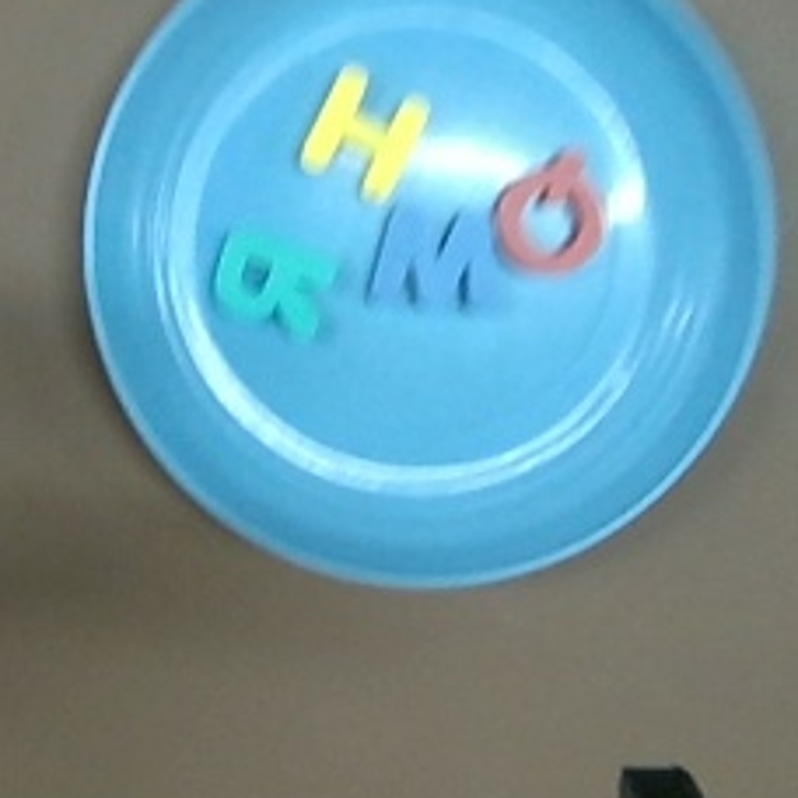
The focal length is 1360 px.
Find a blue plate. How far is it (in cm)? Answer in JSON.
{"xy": [432, 229], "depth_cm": 40.7}
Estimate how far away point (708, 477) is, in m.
0.416
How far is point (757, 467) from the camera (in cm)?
41.6
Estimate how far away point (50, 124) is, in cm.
41.1
